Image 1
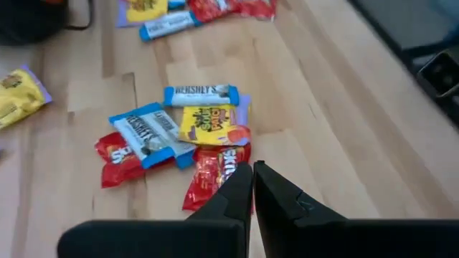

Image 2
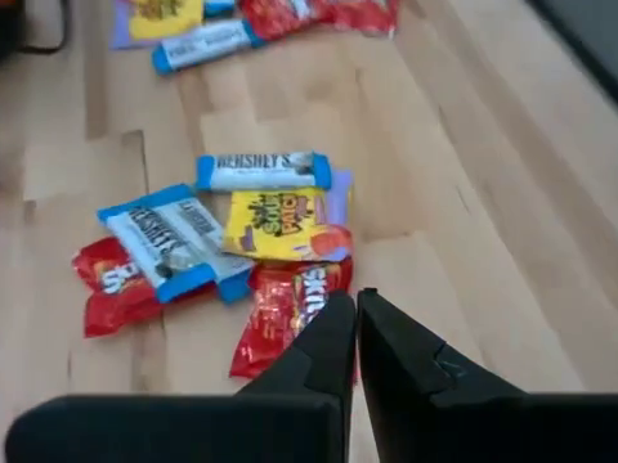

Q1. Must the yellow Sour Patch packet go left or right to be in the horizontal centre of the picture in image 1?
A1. right

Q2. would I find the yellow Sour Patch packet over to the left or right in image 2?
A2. left

